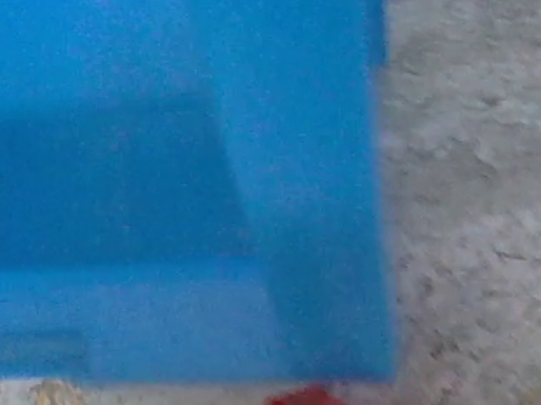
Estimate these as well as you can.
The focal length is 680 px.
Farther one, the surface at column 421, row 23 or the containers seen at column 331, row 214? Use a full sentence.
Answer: Of the surface at column 421, row 23 and the containers seen at column 331, row 214, the one with the larger depth is the surface at column 421, row 23.
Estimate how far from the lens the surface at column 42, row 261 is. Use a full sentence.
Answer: The distance between the camera and the surface at column 42, row 261 comes out to 0.147 m.
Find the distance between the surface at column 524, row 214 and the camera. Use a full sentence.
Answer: Relative to the camera, the surface at column 524, row 214 sits at a depth of 0.130 m.
